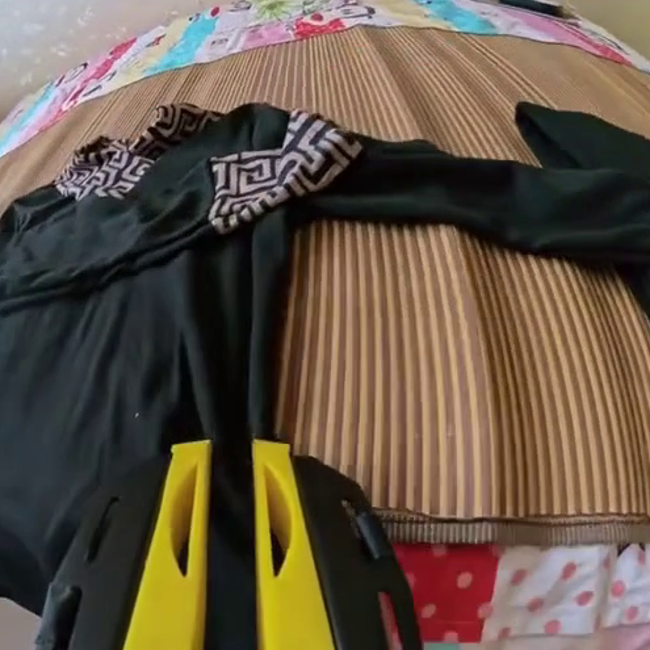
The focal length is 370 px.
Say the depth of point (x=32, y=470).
18 centimetres
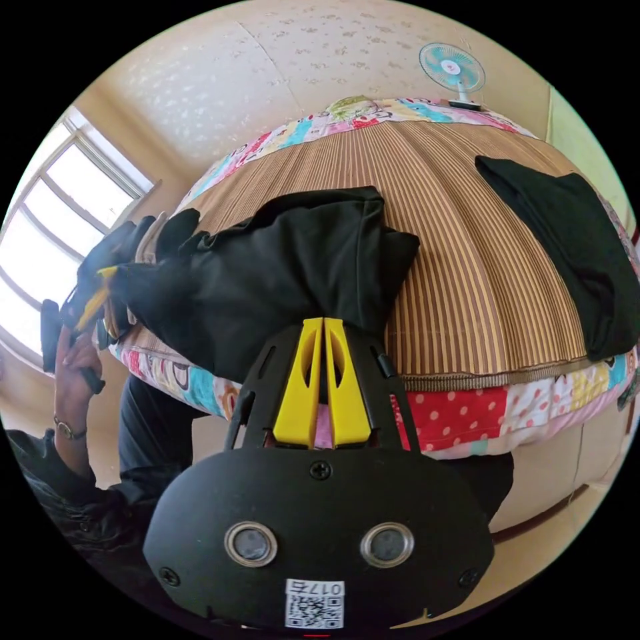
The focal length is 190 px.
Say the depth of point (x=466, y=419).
12 centimetres
